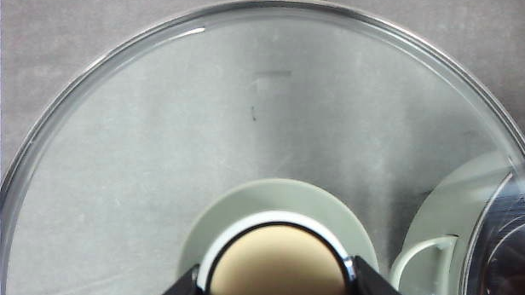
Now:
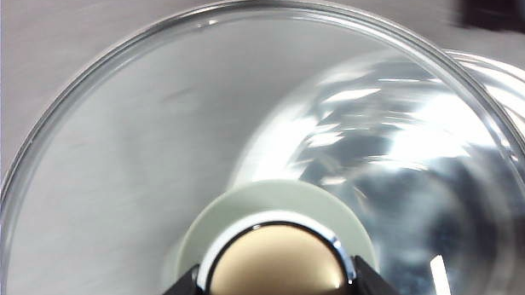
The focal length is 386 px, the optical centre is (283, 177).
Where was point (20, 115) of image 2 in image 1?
[207, 76]
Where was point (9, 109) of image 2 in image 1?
[198, 67]
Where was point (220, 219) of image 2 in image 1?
moved
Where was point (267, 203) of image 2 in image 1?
moved
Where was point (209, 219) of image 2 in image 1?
moved
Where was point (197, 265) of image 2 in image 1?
on the gripper
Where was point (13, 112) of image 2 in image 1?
[201, 70]
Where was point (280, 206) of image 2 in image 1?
moved
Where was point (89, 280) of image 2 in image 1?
hidden
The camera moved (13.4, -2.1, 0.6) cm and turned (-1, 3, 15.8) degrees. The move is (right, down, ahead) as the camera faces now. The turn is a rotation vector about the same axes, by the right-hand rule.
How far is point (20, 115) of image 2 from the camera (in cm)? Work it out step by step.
In image 1: (207, 76)
Lens distortion: small
Without the rotation = (207, 76) rotated by (1, -3, -15.8) degrees = (159, 95)
Disparity in x = 159 - 20 = 139 px
Pixels from centre = 159 - 283 = -124 px
Depth = (focal length * move right - pixels from centre * move ahead) / disparity = (386 * 13.4 - (-124) * 0.6) / 139 = (5172.4 - (-74.4)) / 139 = 5246.8 / 139 = 37.7 cm
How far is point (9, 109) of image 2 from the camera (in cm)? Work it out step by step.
In image 1: (198, 67)
Lens distortion: small
Without the rotation = (198, 67) rotated by (1, -3, -15.8) degrees = (148, 89)
Disparity in x = 148 - 9 = 139 px
Pixels from centre = 148 - 283 = -135 px
Depth = (focal length * move right - pixels from centre * move ahead) / disparity = (386 * 13.4 - (-135) * 0.6) / 139 = (5172.4 - (-81)) / 139 = 5253.4 / 139 = 37.8 cm
